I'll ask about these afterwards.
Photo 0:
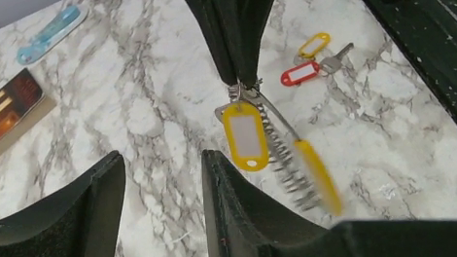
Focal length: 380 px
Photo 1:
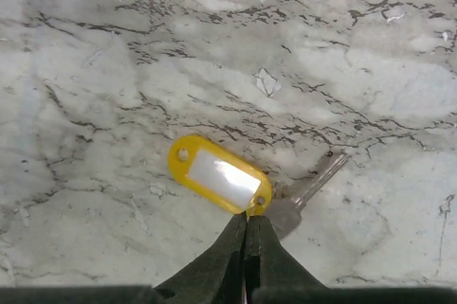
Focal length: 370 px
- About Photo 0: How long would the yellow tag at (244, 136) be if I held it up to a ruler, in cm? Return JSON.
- {"estimate_cm": 4.4}
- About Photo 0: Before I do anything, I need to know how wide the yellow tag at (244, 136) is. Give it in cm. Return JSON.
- {"estimate_cm": 2.1}
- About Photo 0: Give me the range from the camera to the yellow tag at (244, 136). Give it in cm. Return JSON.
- {"estimate_cm": 21.7}
